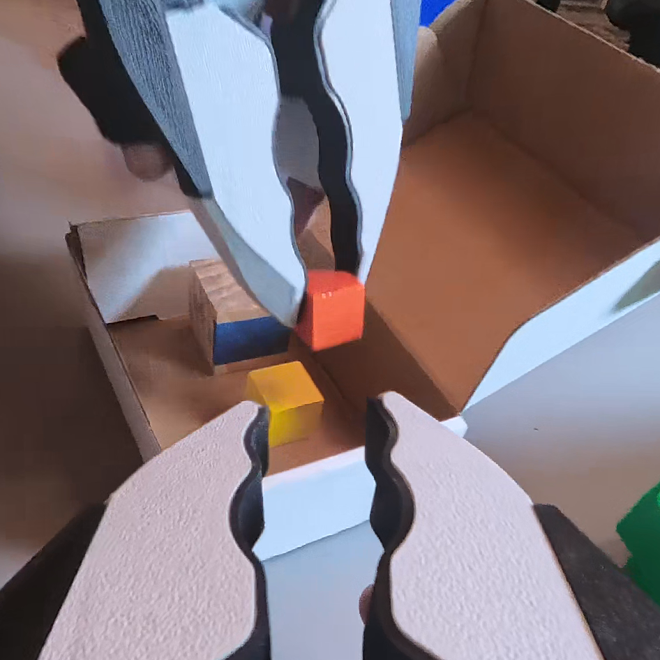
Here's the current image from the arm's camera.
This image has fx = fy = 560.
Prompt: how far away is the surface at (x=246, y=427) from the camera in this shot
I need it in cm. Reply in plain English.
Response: It's 11.2cm away.

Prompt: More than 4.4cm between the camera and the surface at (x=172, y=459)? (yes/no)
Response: Yes

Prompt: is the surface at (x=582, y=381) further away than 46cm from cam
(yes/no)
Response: No

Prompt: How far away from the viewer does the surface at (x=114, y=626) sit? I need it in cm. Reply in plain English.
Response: 6.6cm.

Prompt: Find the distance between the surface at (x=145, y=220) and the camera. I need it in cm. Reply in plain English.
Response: Roughly 26.4cm from the viewpoint.

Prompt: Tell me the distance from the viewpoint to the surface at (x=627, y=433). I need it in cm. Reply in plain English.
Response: 29.7cm.

